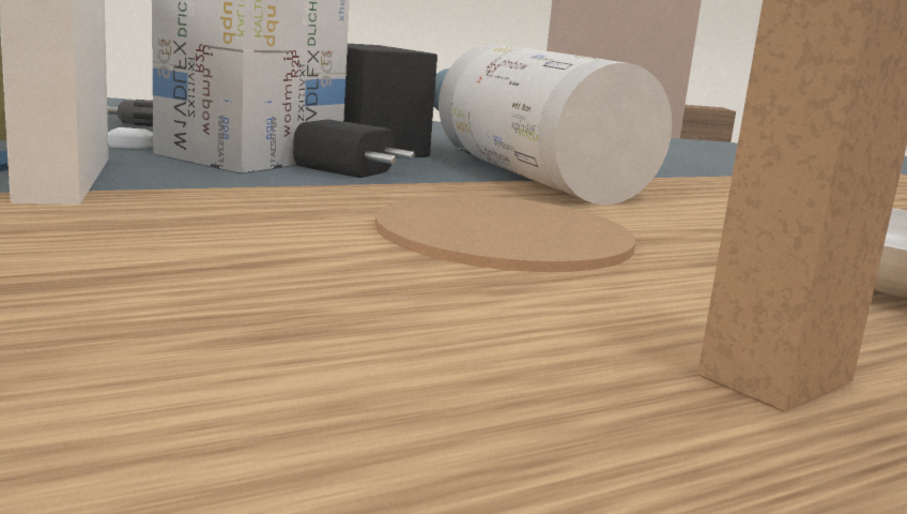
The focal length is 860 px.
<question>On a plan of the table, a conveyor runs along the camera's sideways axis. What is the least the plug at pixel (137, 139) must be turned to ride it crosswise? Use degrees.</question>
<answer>86 deg</answer>
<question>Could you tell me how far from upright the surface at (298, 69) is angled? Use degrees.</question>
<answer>0 deg</answer>
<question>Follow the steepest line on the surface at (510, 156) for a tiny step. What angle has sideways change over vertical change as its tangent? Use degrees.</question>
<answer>35 deg</answer>
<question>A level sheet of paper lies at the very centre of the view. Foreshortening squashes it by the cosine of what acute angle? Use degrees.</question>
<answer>74 deg</answer>
